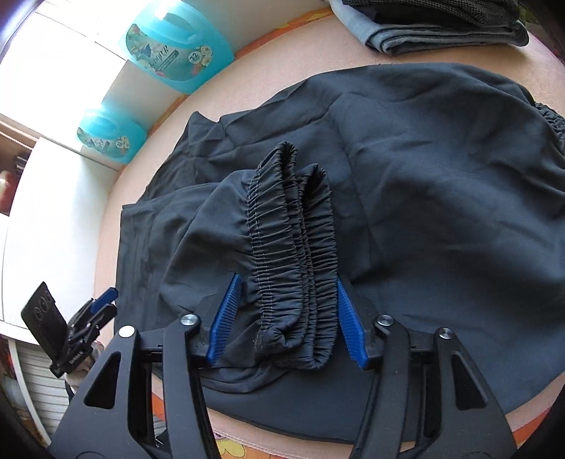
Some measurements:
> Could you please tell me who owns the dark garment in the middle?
Sorry, the photo can't show that.
> What's the camera's distance to the bunched elastic waistband at 293,247? [cm]
approximately 10.3 cm
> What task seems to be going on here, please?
Apparently folding clothes
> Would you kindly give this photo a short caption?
Blue-tipped gripper over a dark garment
